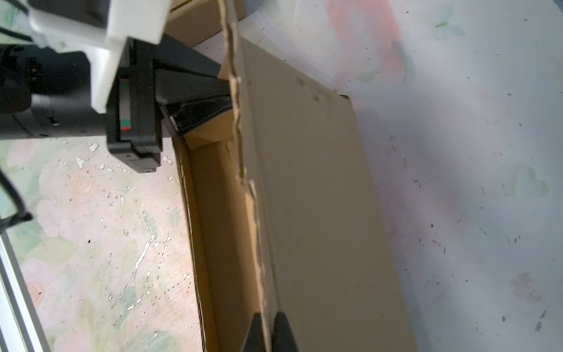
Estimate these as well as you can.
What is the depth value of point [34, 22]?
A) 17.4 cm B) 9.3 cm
B
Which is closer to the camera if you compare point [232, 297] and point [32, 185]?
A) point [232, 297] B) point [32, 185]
A
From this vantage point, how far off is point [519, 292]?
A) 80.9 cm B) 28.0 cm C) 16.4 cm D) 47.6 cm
B
